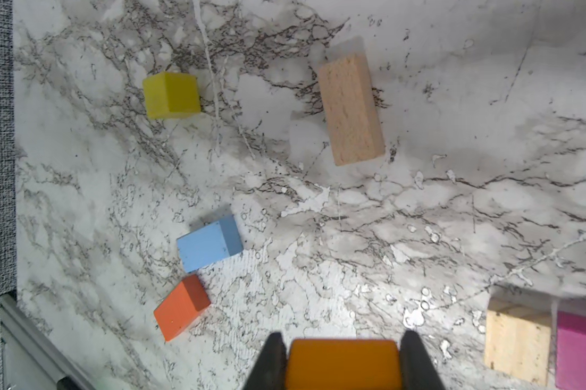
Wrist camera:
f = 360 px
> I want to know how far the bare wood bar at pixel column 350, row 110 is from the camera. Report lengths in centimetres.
Roughly 21.2 centimetres from the viewpoint.
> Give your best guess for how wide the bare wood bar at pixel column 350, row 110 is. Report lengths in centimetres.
3.1 centimetres wide.
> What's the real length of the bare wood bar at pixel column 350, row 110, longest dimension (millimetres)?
Approximately 58 millimetres.
